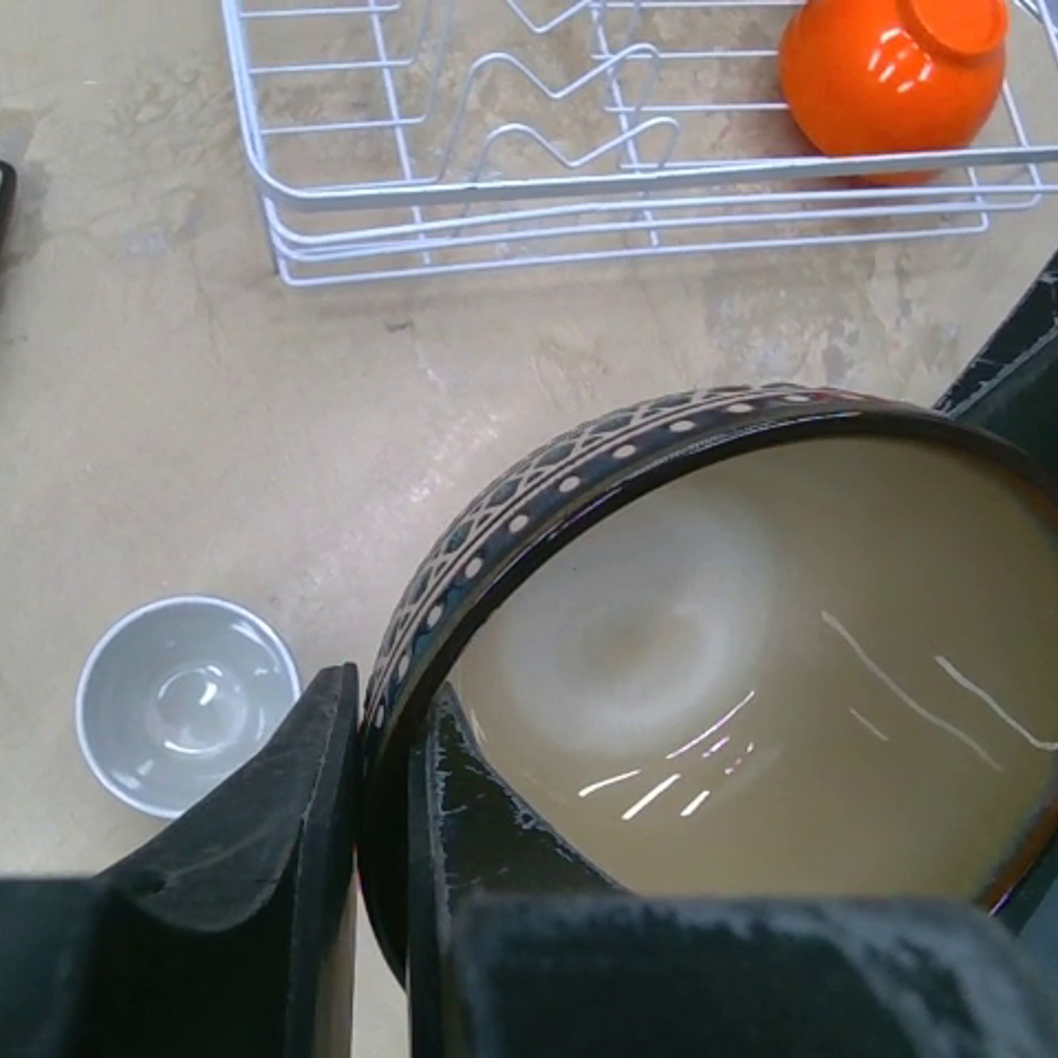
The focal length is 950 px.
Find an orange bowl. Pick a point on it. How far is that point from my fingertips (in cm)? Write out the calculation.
Where the fingertips would meet: at (392, 690), depth: about 14.8 cm
Orange bowl: at (891, 65), depth: about 43.0 cm
Forward = object depth - fingertip depth = 43.0 - 14.8 = 28.2 cm
Right of the fingertips: about 21.4 cm
Down from the fingertips: about -23.8 cm
Distance = sqrt(forward^2 + right^2 + down^2) = sqrt(28.2^2 + 21.4^2 + (-23.8)^2) = 42.7 cm
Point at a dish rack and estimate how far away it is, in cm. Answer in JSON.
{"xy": [488, 133], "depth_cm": 46.3}
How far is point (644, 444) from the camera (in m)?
0.112
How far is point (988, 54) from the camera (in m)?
0.432
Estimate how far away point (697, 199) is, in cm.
47.9
